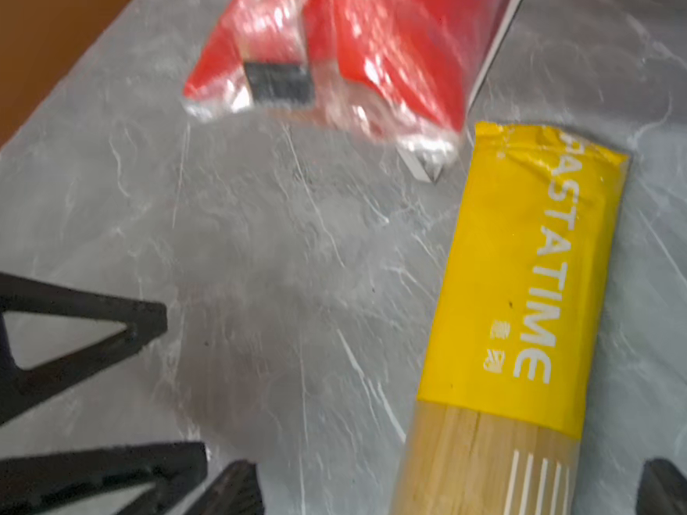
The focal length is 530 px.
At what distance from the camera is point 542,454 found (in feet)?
0.671

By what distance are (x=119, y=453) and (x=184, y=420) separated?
14.6 centimetres

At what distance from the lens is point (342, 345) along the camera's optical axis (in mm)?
308

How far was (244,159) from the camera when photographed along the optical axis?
0.417 meters

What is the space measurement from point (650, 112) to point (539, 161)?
3.21 inches

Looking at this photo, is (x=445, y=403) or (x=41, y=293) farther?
(x=41, y=293)

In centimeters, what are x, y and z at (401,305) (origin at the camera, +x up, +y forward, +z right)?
(-2.4, 30.0, 3.4)

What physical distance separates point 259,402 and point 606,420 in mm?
185

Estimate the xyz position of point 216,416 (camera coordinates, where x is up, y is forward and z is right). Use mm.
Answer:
(-80, 329, -66)

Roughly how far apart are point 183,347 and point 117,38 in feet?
1.256

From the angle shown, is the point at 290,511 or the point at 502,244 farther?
the point at 290,511

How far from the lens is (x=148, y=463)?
7.96 inches

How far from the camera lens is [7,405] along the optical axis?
277 millimetres

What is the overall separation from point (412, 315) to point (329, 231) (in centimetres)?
8.4

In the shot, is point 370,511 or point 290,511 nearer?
point 370,511

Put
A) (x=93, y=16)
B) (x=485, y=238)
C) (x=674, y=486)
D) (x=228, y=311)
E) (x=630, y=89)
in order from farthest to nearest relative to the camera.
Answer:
(x=93, y=16) > (x=228, y=311) > (x=630, y=89) > (x=485, y=238) > (x=674, y=486)

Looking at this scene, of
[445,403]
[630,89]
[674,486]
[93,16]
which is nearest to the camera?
[674,486]

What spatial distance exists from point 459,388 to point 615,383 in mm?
73

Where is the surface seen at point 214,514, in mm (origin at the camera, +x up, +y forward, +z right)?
(-34, 87, -17)

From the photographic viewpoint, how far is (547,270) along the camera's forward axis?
0.761 feet

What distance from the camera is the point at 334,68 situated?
12.0 cm

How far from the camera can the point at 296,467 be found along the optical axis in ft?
0.958

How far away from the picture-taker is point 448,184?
31.9 cm
